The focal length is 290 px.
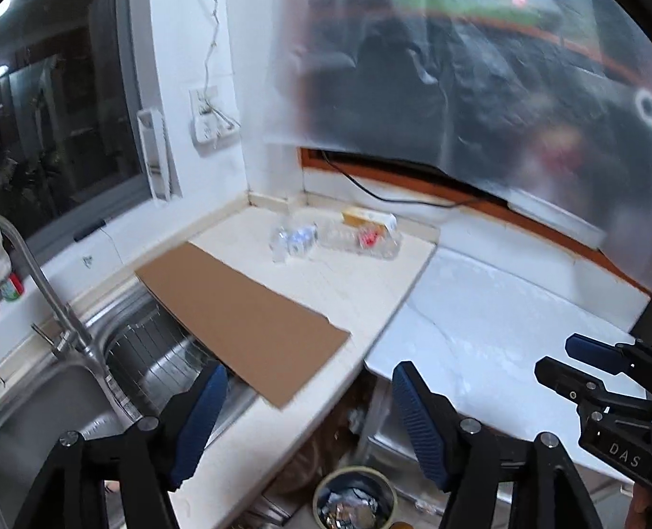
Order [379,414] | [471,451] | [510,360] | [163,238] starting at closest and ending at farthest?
[471,451]
[510,360]
[379,414]
[163,238]

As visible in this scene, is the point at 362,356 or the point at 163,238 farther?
the point at 163,238

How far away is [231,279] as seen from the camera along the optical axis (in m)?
0.571

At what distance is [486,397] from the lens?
0.355 m

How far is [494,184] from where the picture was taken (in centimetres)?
47.9

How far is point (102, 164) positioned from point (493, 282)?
0.977 meters

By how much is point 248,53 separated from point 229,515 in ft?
3.007

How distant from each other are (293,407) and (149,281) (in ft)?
1.435

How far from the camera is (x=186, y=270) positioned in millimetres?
599

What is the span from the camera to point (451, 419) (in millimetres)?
75

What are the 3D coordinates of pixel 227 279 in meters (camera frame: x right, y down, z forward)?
(-0.199, 0.028, 0.571)

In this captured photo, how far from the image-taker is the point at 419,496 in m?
0.664

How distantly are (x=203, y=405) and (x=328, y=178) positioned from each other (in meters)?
0.747

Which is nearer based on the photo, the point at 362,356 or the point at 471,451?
the point at 471,451

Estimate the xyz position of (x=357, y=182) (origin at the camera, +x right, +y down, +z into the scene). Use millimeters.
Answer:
(76, -198, 692)

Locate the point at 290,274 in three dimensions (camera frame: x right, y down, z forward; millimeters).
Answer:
(-71, 19, 591)

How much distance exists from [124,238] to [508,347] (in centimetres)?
82.8

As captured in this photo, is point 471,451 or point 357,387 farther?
point 357,387

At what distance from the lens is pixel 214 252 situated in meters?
0.665

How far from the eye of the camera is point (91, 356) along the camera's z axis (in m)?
0.415

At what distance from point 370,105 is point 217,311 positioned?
49.8 centimetres

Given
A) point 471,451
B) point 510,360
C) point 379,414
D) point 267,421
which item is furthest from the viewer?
point 379,414

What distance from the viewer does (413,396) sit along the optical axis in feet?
0.292
